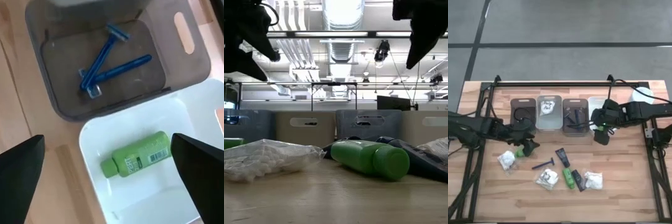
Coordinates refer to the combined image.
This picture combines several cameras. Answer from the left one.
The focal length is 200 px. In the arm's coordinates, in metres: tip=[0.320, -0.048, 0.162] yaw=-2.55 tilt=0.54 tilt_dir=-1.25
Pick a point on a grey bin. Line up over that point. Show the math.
Grey bin: at (194, 62)
Going straight down, the gripper lands at: (81, 144)
Error right in the image ≈ 0.140 m
Error up in the image ≈ 0.105 m
Image right, in the arm's axes = (cos(yaw), sin(yaw)) = (cos(-2.55), sin(-2.55)) = (-0.830, -0.558)
Image up, in the arm's axes = (-sin(yaw), cos(yaw)) = (0.558, -0.830)
Move = error right * image right + error up * image up = 0.140 * (-0.830, -0.558) + 0.105 * (0.558, -0.830) = (-0.058, -0.165) m
Target = tip + move = (0.320, -0.048) + (-0.058, -0.165) = (0.262, -0.213) m
Distance to move = sqrt((-0.058)^2 + (-0.165)^2) = 0.175 m
Already lined up (within 0.02 m)? 0.175 >= 0.02, so no
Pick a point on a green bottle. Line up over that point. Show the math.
Green bottle: at (137, 158)
Going straight down, the gripper lands at: (81, 144)
Error right in the image ≈ 0.070 m
Error up in the image ≈ -0.017 m
Image right, in the arm's axes = (cos(yaw), sin(yaw)) = (cos(-2.55), sin(-2.55)) = (-0.830, -0.558)
Image up, in the arm's axes = (-sin(yaw), cos(yaw)) = (0.558, -0.830)
Move = error right * image right + error up * image up = 0.070 * (-0.830, -0.558) + (-0.017) * (0.558, -0.830) = (-0.068, -0.025) m
Target = tip + move = (0.320, -0.048) + (-0.068, -0.025) = (0.252, -0.073) m
Distance to move = sqrt((-0.068)^2 + (-0.025)^2) = 0.072 m
Already lined up (within 0.02 m)? 0.072 >= 0.02, so no
